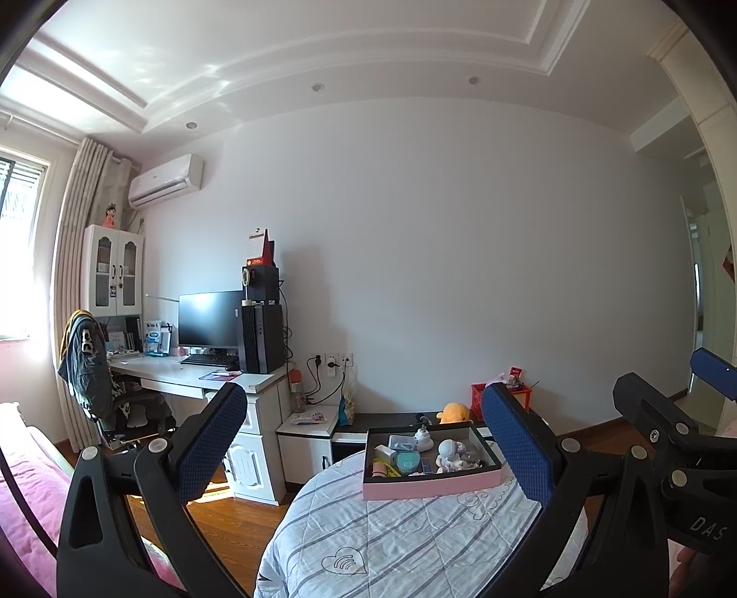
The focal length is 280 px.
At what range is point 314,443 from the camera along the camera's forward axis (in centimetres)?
131.9

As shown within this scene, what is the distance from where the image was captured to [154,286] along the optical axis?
1.92 m

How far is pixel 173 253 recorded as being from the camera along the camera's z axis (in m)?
1.89

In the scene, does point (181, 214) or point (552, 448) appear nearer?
point (552, 448)

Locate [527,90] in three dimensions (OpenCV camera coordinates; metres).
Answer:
(1.211, -1.551, 1.358)

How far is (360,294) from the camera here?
1.71 meters

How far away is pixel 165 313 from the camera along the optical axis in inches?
74.52

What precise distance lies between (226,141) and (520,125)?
232.4 cm

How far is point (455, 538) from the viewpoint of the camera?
1.059 ft

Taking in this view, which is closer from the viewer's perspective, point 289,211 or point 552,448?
point 552,448

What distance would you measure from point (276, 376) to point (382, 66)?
1998 millimetres

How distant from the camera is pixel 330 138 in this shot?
69.08 inches

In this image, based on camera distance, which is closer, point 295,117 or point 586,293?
point 586,293

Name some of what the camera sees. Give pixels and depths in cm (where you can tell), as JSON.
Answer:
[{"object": "monitor", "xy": [210, 319], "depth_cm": 164.6}, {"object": "striped quilt", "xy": [400, 542], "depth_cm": 33.2}, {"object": "white bottle", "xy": [422, 439], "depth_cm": 63.6}, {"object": "chair", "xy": [99, 368]}, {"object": "pink box", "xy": [428, 487], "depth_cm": 45.5}, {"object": "teal round case", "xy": [408, 461], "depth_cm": 55.1}]

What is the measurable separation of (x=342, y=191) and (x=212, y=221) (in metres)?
1.00

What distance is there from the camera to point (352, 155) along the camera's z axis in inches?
68.29

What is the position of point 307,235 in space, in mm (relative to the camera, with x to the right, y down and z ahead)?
(-349, -431, 1755)

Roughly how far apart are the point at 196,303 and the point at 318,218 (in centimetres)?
99.4
